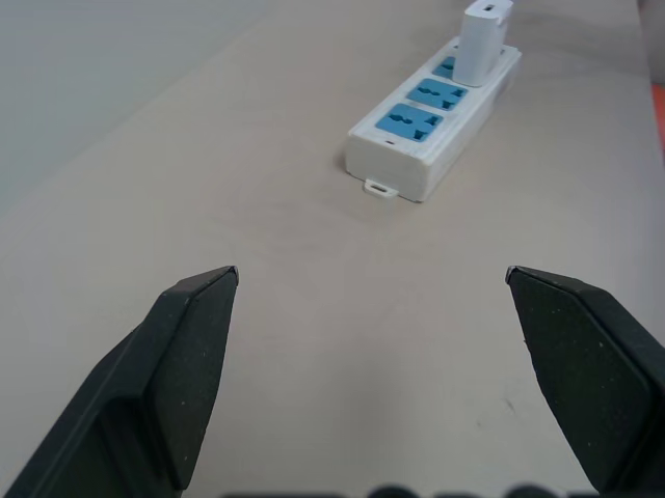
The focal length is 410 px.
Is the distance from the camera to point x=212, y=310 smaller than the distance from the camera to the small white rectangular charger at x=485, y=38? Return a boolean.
True
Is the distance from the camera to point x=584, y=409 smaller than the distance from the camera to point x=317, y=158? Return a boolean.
True
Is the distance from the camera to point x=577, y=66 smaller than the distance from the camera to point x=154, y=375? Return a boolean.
False
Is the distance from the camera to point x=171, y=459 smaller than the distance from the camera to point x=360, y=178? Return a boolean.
True
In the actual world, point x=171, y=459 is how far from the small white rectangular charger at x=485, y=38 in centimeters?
29.2 cm.
